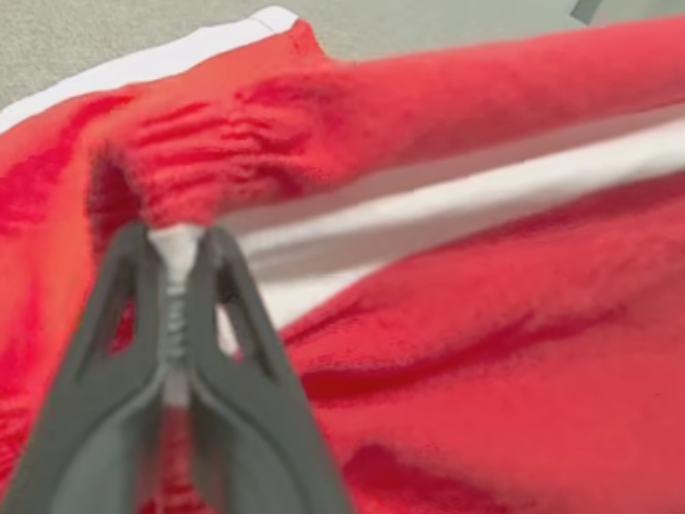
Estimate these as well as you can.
- What's the distance between the shorts at (587,304) and the spot at pixel (540,295)? A rough figure will do. Answer in a sentence.
- The distance separating the shorts at (587,304) and the spot at pixel (540,295) is roughly 13 mm.
- Next, the distance between the spot at pixel (622,464) and the spot at pixel (644,480). A rough figure will do. Answer in a sentence.
- Taking depth into account, the spot at pixel (622,464) and the spot at pixel (644,480) are 6 mm apart.
- what is distance between the spot at pixel (680,140) and the spot at pixel (342,221)
A rough figure will do. Answer in a sentence.
- A straight line from the spot at pixel (680,140) to the spot at pixel (342,221) would be 85 mm long.
- What's the camera depth reading for the shorts at (587,304)? A rough figure will do. Answer in a sentence.
- The shorts at (587,304) sits 164 mm from the camera.
- camera to the spot at pixel (478,218) distance pls
A rough figure will do. Answer in a sentence.
- From the viewpoint of this photo, the spot at pixel (478,218) is 146 mm away.
- Which one is deeper in the image, the spot at pixel (342,221) or the spot at pixel (644,480)? Answer in a sentence.
- Comparing the spot at pixel (342,221) and the spot at pixel (644,480), the more distant object is the spot at pixel (644,480).
